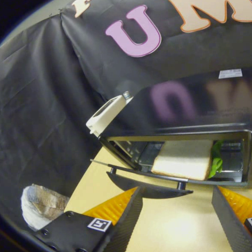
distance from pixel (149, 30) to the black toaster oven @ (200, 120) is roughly 0.594 m
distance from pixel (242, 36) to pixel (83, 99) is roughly 0.899 m
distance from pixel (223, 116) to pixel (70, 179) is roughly 0.900 m
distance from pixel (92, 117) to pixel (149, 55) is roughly 0.423 m
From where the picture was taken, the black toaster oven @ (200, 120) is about 0.146 m away.
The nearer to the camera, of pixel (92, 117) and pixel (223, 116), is pixel (223, 116).
